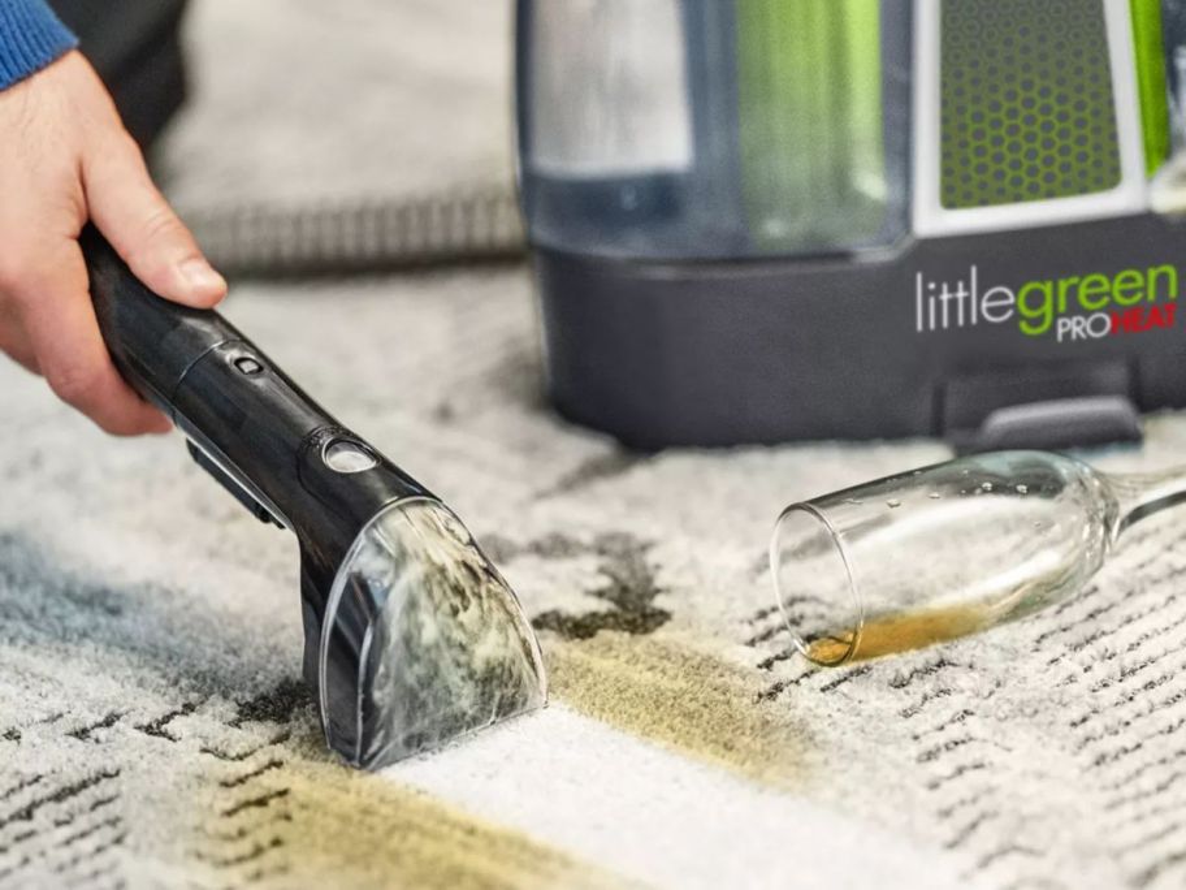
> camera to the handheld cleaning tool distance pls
0.879 m
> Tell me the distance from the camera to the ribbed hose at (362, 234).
1.469 m
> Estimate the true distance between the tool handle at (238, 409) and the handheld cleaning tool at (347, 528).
0.078 m
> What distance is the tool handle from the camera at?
0.926 m
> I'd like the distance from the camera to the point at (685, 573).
1.046 m
